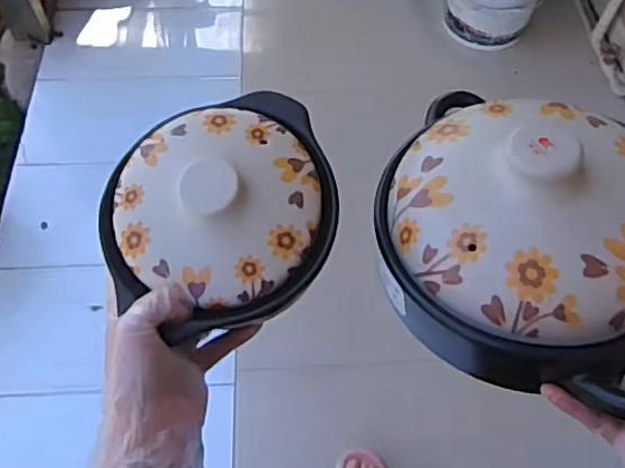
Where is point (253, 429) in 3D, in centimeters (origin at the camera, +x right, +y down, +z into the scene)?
(-13.3, 44.2, 157.1)

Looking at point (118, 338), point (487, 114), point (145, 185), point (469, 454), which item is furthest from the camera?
point (469, 454)

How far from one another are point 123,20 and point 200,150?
1.630 meters

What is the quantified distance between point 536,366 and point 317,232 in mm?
175

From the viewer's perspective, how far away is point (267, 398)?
1.592 meters

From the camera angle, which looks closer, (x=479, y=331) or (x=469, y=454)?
(x=479, y=331)

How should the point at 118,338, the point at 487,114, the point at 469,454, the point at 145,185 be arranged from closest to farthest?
1. the point at 118,338
2. the point at 145,185
3. the point at 487,114
4. the point at 469,454

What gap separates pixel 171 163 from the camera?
456 mm

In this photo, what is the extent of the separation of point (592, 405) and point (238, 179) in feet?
0.917

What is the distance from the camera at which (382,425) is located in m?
1.604

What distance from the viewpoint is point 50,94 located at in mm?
1760

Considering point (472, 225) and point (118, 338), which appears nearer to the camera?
point (118, 338)

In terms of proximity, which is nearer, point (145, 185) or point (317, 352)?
point (145, 185)

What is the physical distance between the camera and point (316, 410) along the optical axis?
5.252ft

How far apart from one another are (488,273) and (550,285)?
0.041 metres

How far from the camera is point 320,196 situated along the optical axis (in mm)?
465

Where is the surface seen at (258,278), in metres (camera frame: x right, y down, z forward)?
(-0.036, 0.028, 0.447)

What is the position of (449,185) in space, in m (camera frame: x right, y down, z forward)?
(0.103, -0.038, 0.486)

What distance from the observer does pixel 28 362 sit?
58.54 inches

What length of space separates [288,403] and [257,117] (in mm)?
1217

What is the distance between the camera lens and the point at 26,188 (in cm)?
163.5

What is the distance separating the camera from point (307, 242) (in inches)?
17.96

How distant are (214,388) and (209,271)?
1031 mm
